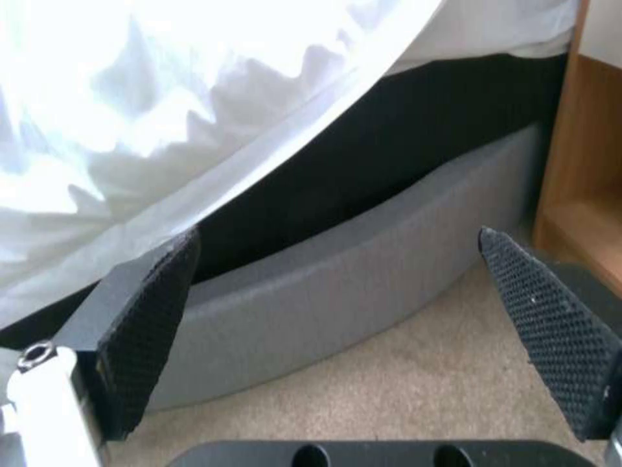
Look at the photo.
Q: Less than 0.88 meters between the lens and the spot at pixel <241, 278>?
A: yep
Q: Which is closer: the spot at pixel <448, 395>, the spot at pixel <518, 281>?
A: the spot at pixel <518, 281>
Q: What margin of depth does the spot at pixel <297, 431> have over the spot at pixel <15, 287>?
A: about 0.133 meters
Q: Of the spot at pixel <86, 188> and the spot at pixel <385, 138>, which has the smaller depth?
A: the spot at pixel <86, 188>
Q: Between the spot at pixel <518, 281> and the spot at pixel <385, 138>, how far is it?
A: about 0.346 meters
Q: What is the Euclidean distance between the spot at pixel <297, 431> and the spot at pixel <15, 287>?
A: about 0.388 meters
